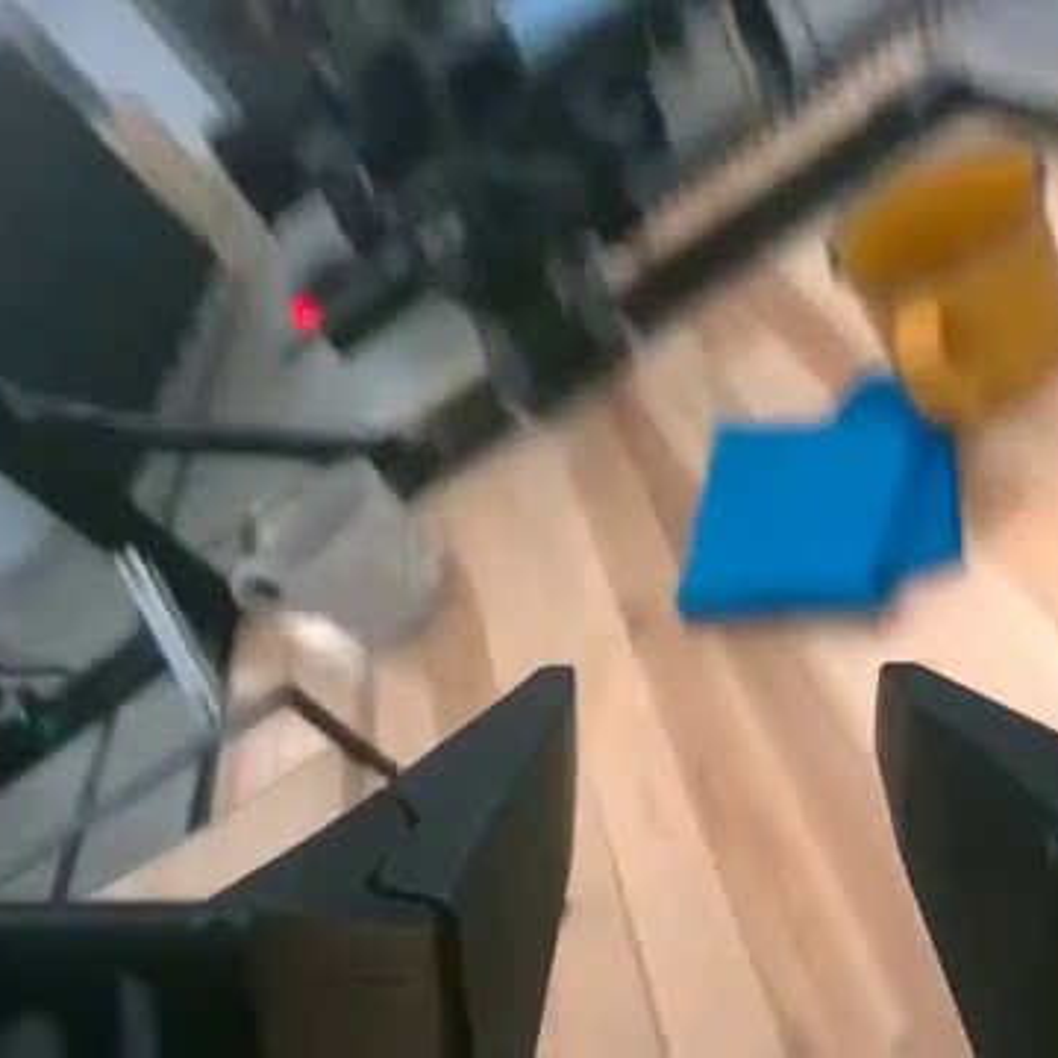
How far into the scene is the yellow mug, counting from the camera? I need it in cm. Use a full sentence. From where the picture was taken, the yellow mug is about 51.9 cm away.
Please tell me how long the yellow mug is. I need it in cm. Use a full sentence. The physical length of the yellow mug comes to roughly 14.2 cm.
